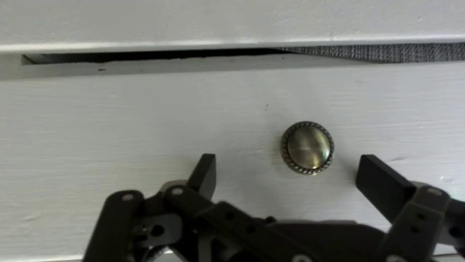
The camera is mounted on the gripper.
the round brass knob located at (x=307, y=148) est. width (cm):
3.1
